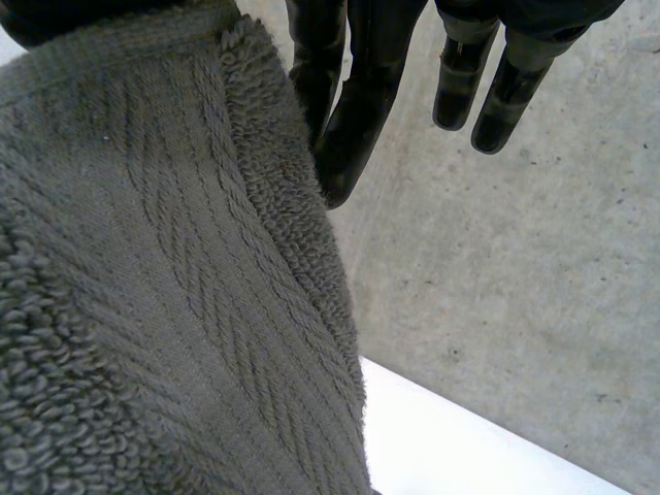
> What's the camera depth reading for the spot at <464, 454>? No need to be exact.
approx. 53 centimeters
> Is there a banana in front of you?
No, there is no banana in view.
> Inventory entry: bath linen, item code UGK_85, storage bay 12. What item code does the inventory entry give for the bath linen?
UGK_85
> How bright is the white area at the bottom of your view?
It is very bright and looks washed out, with almost no detail visible.
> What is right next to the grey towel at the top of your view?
Black robotic fingers are right next to the towel.
> Depth estimate for point <575, 192>, please. No need to be exact.
approx. 57 centimeters
